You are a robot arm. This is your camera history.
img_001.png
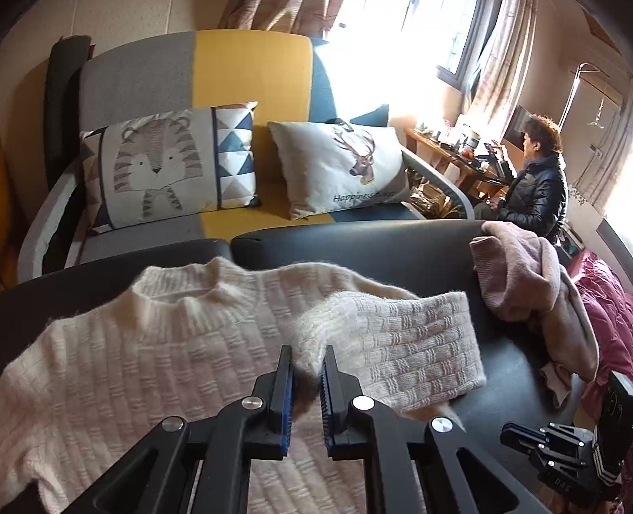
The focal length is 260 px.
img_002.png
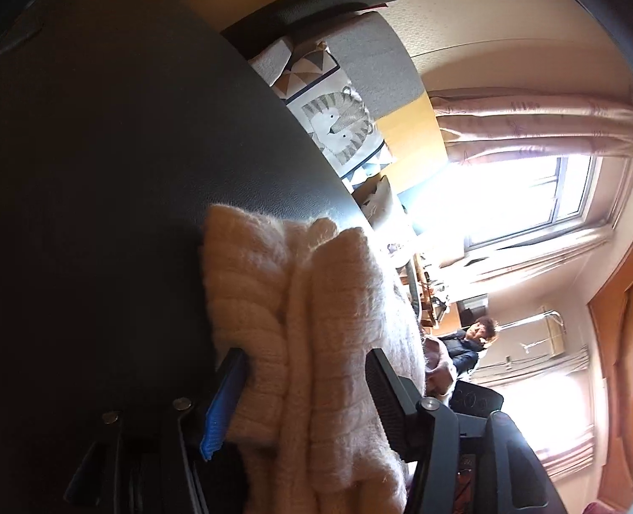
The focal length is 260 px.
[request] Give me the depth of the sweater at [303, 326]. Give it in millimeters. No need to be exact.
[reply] 125 mm.
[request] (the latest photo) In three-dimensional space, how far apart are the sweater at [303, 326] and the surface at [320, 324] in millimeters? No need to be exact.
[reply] 9 mm.
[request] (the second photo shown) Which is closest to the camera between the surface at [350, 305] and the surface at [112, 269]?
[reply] The surface at [112, 269].
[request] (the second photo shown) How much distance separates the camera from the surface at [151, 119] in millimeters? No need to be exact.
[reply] 119 mm.
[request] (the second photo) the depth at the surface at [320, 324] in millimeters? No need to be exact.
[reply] 124 mm.
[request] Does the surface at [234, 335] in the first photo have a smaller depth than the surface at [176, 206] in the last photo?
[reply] No.
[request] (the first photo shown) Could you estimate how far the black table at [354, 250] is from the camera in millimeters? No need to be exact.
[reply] 382 mm.
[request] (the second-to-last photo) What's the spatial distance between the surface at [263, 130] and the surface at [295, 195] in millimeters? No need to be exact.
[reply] 243 mm.
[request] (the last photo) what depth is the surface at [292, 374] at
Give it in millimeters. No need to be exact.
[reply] 113 mm.
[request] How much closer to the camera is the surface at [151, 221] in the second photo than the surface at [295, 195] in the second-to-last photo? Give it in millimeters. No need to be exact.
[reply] 634 mm.
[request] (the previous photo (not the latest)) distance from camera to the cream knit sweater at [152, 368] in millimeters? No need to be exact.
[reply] 186 mm.
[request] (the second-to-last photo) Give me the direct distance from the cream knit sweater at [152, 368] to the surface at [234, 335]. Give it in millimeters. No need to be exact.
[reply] 89 mm.
